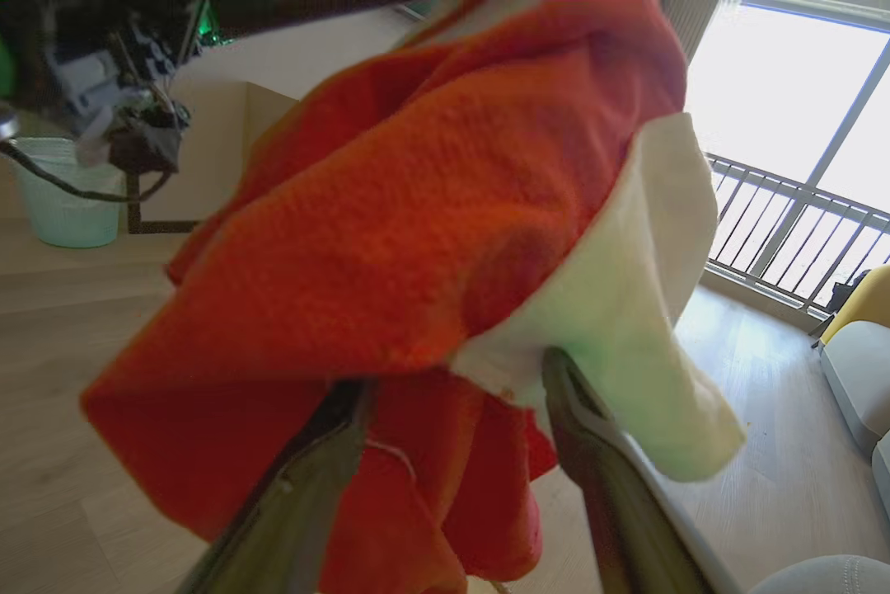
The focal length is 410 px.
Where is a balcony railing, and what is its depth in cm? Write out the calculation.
Location: (799, 240)
Opposite edges: (788, 304), (826, 192)
Apparent size = sqrt((826 - 788)^2 + (304 - 192)^2) = 118 px
Actual size ≈ 80.1 cm
Distance = focal length * actual size / apparent size = 410 * 80.1 / 118 = 278.3 cm
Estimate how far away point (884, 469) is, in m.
1.131
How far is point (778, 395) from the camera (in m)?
1.582
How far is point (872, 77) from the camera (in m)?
2.419
